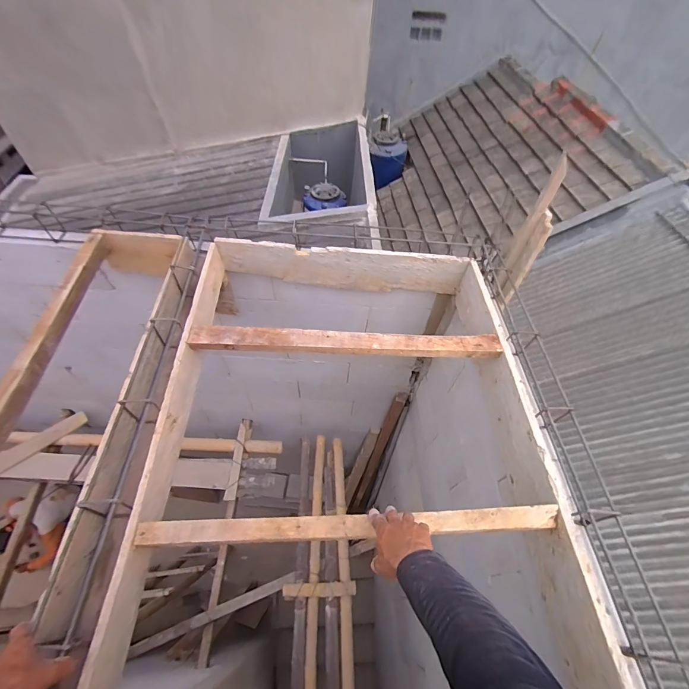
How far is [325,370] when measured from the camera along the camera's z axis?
6.002 ft

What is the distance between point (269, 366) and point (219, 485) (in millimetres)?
789

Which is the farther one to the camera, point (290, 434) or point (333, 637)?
point (290, 434)

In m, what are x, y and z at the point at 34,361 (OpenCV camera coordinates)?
(-0.762, 0.042, 0.860)

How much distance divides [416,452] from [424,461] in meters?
0.14

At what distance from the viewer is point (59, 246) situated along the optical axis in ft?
3.92

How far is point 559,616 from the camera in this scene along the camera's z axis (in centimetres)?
70.4

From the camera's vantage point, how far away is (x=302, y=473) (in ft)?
7.03

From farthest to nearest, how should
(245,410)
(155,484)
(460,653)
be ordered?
(245,410), (155,484), (460,653)

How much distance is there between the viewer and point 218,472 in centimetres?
204.8

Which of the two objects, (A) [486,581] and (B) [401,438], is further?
(B) [401,438]

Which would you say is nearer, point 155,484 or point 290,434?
point 155,484

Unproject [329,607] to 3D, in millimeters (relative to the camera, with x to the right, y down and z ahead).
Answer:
(-74, 1287, 1709)

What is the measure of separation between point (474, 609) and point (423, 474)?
1484 mm

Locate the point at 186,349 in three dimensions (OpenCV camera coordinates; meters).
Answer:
(-0.406, 0.013, 0.898)

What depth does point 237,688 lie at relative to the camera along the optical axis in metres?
1.63

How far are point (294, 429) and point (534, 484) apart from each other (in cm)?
182.1

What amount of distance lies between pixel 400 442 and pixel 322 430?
0.54m

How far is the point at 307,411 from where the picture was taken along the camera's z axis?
89.13 inches

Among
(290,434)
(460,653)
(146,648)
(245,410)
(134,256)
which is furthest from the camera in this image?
(290,434)

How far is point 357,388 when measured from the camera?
1.93 metres

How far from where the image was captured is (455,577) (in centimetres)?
41.7

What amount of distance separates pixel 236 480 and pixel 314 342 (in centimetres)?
150.9
